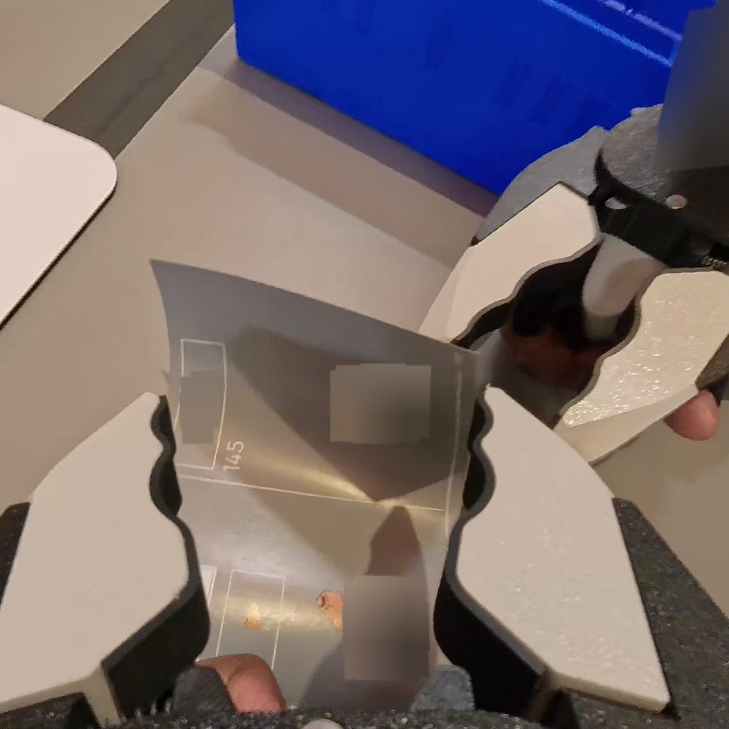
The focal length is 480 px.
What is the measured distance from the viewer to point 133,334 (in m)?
0.223

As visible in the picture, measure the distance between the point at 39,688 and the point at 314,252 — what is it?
252mm

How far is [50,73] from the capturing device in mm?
301

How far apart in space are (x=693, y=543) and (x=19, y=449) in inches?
12.43

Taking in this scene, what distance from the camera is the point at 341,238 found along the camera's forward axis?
293mm

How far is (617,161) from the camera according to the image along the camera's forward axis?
18.8 cm

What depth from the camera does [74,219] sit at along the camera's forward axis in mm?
245

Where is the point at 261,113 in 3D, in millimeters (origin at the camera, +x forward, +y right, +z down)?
(333, -71, -160)

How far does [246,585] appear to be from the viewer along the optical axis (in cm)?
16.3

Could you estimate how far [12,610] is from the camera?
6.0cm

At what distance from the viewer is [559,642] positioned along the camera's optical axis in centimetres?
6.2

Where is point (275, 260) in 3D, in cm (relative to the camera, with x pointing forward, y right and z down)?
(27.1, -5.2, -5.5)

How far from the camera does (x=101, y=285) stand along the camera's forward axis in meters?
0.233

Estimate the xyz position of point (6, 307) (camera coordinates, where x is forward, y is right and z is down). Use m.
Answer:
(0.209, -0.164, -0.025)
